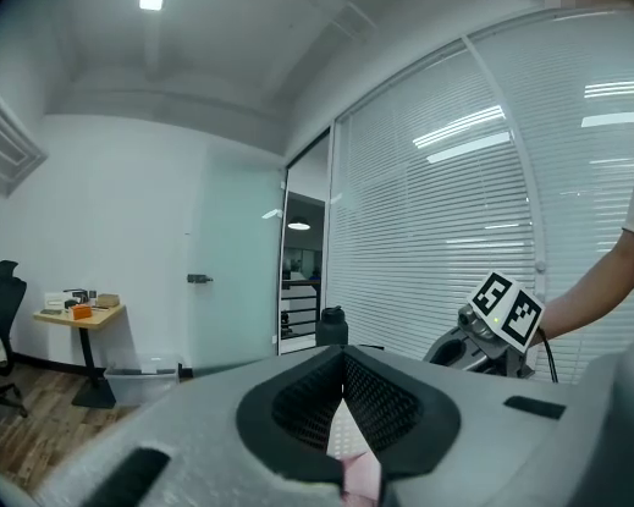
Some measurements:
Depth comparison of the spot at pixel (259, 238) and the spot at pixel (343, 191): the farther is the spot at pixel (259, 238).
Depth comparison of the spot at pixel (213, 233) and the spot at pixel (507, 269): the farther is the spot at pixel (213, 233).
Depth comparison of the spot at pixel (323, 126) and the spot at pixel (249, 361): the farther is the spot at pixel (249, 361).
The distance from the camera to the spot at pixel (259, 351) is 1.8 m.
In the real scene, the spot at pixel (213, 233) and the spot at pixel (249, 361) are separated by 1.4 m, point to point.
The vector from the spot at pixel (259, 238) to the spot at pixel (323, 126) has a length of 1.3 m.
